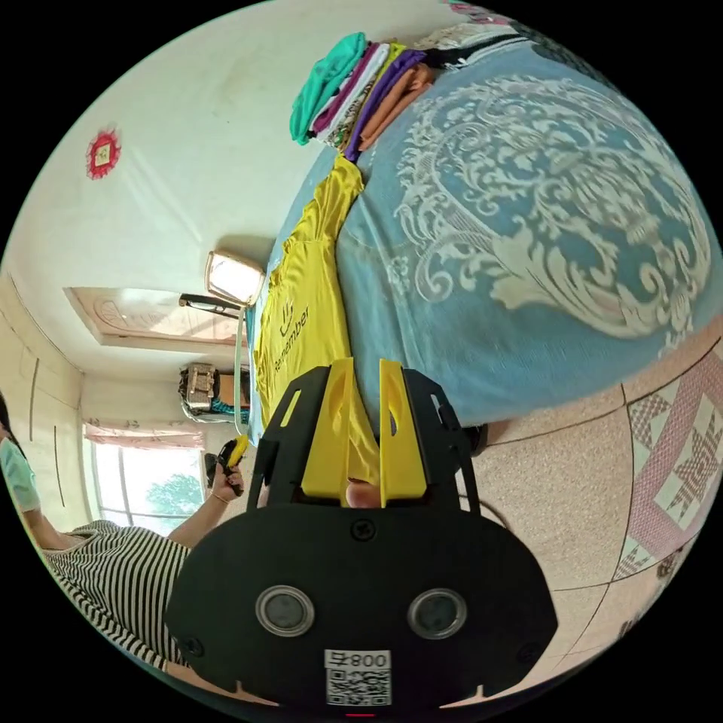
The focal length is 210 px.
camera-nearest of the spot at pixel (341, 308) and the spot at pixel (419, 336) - the spot at pixel (419, 336)
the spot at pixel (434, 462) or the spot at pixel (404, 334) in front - the spot at pixel (434, 462)
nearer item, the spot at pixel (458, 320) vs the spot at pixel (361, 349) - the spot at pixel (458, 320)
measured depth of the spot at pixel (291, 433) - 0.075 metres
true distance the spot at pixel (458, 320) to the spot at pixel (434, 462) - 0.144 metres
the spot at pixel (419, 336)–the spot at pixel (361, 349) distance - 0.099 metres
